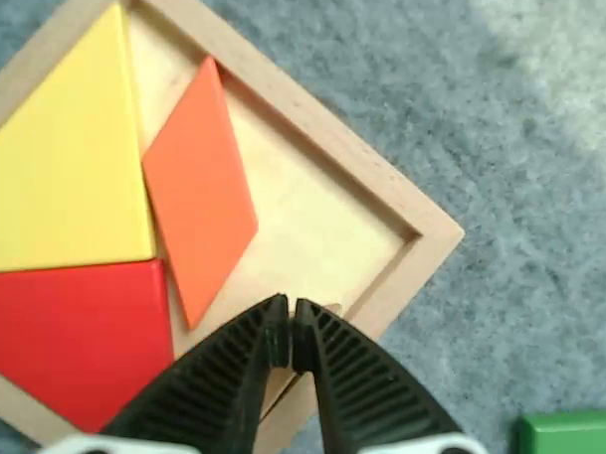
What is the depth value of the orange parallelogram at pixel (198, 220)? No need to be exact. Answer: 0.12 meters
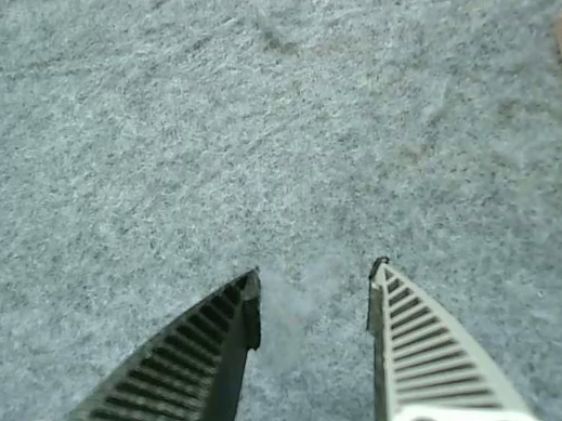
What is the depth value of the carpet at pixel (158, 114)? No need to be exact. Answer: 0.18 meters
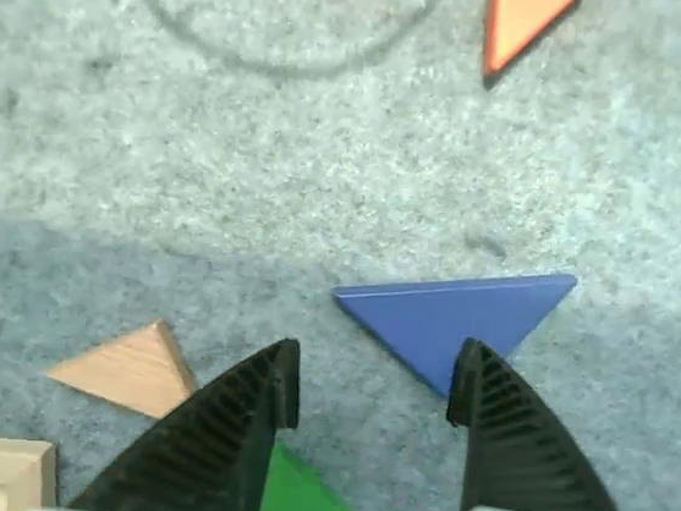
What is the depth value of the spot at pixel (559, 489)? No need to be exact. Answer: 0.08 meters
